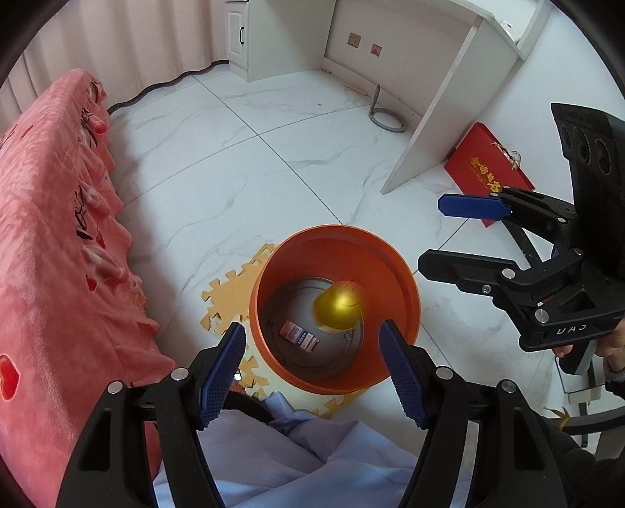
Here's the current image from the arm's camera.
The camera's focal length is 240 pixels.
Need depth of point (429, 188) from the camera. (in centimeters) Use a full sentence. Point (429, 188) sits 87.4 centimetres from the camera.
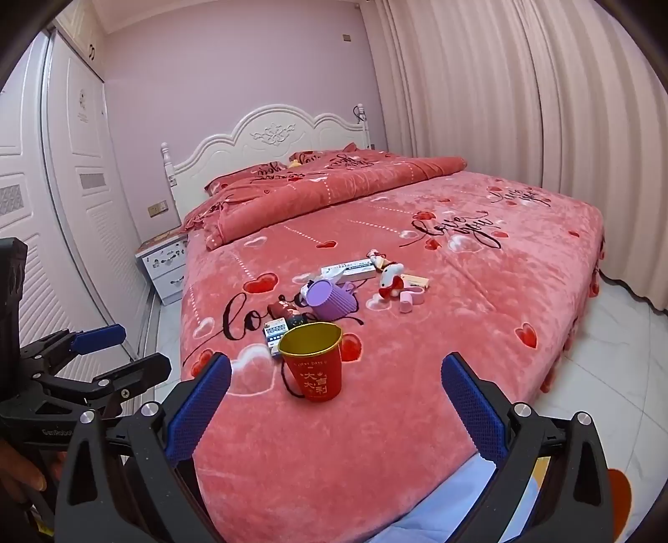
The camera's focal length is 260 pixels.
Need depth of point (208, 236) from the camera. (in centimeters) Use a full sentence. Point (208, 236) sits 102.0 centimetres from the camera.
